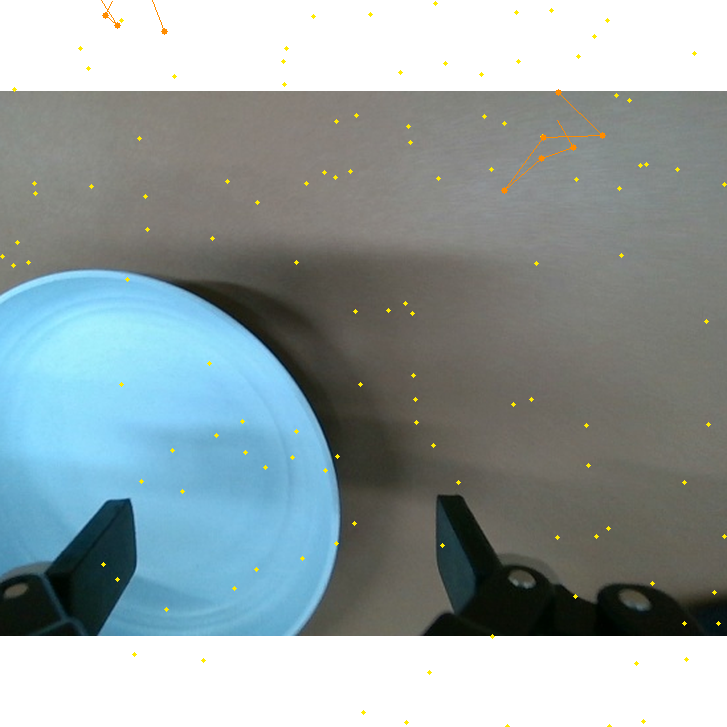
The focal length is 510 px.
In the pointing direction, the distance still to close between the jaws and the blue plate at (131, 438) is 88 mm.
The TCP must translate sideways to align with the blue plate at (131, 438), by 81 mm to the left.
